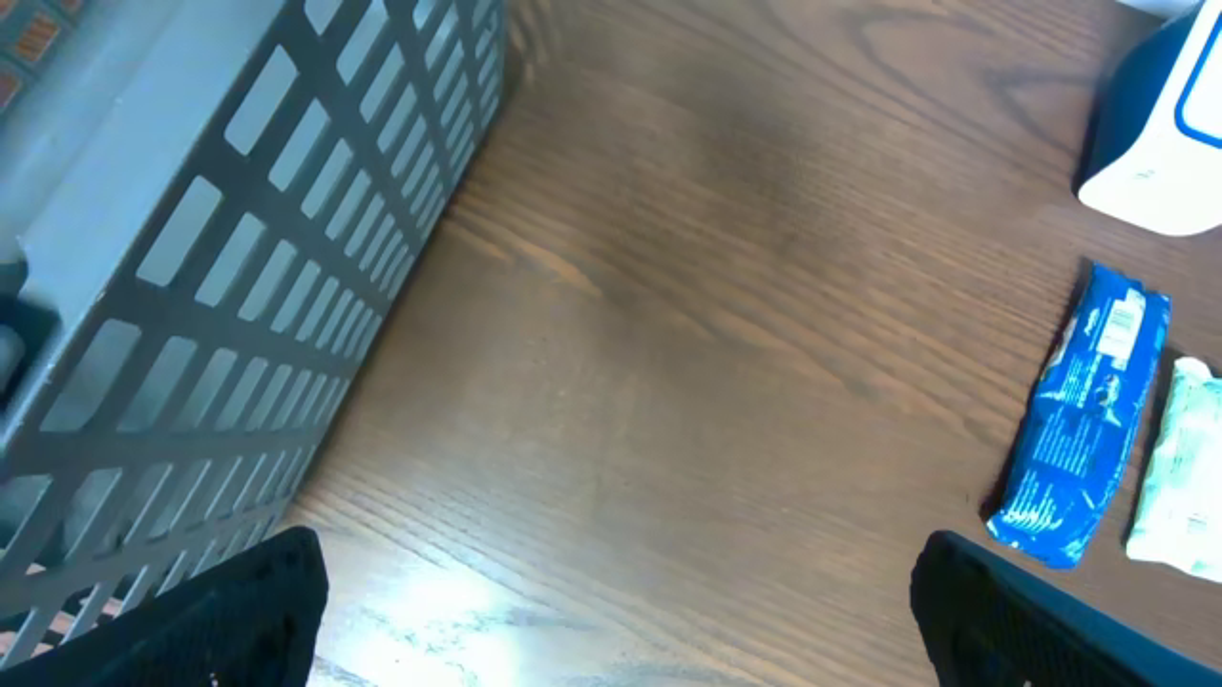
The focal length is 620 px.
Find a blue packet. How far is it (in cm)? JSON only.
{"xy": [1081, 415], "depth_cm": 37.5}
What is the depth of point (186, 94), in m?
0.133
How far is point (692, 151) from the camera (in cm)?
40.1
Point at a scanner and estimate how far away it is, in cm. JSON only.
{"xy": [1165, 115], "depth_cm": 36.2}
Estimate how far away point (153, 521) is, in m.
0.203
